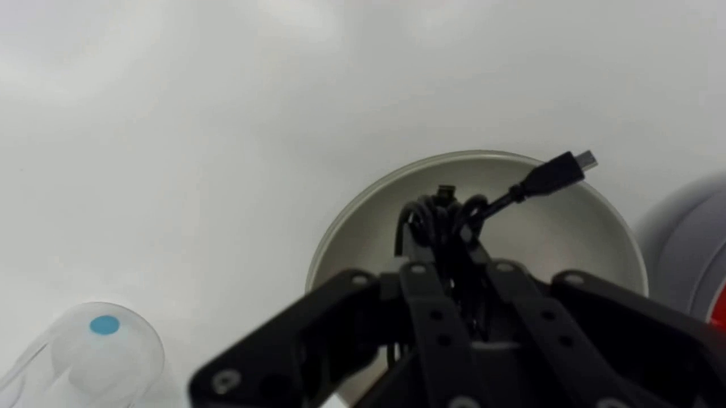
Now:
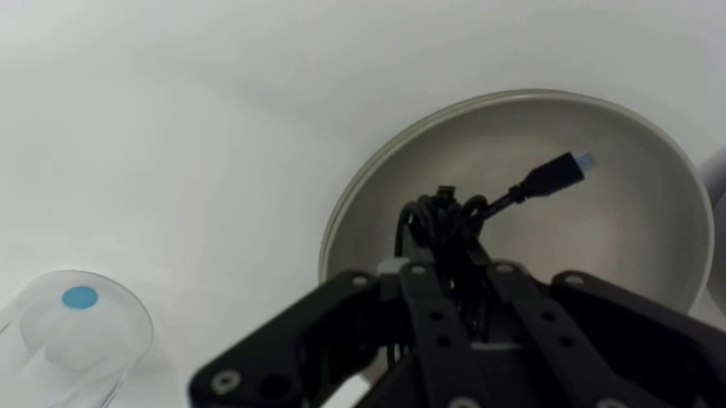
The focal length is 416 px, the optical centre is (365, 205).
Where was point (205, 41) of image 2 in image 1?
[213, 110]
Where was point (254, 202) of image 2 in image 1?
[253, 241]
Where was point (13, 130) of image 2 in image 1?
[58, 184]
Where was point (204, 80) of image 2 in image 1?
[212, 141]
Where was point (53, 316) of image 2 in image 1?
[80, 340]
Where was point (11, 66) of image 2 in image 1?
[61, 133]
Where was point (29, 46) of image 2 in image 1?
[76, 118]
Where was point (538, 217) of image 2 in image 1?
[500, 252]
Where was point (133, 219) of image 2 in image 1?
[151, 257]
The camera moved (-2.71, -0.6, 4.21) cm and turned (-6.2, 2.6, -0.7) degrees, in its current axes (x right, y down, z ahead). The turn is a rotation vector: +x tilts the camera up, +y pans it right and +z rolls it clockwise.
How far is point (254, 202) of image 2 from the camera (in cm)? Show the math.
Same point in image 1: (253, 241)
Lens distortion: small
With the camera's turn undone = (253, 241) rotated by (6.2, -2.6, 0.7) degrees = (233, 195)
Disparity in x = 233 - 254 = -21 px
Pixels from centre = 233 - 365 = -132 px
Depth = (focal length * move right - pixels from centre * move ahead) / disparity = (416 * (-2.71) - (-132) * 4.21) / (-21) = (-1127.36 - (-555.72)) / (-21) = -571.64 / (-21) = 27.2 cm
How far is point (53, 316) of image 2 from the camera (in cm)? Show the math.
Same point in image 1: (80, 340)
Lens distortion: small
With the camera's turn undone = (80, 340) rotated by (6.2, -2.6, 0.7) degrees = (59, 292)
Disparity in y = 292 - 316 = -24 px
Pixels from centre = 292 - 205 = 87 px
Depth = (focal length * move down - pixels from centre * move ahead) / disparity = (416 * (-0.6) - 87 * 4.21) / (-24) = (-249.6 - 366.27) / (-24) = -615.87 / (-24) = 25.7 cm
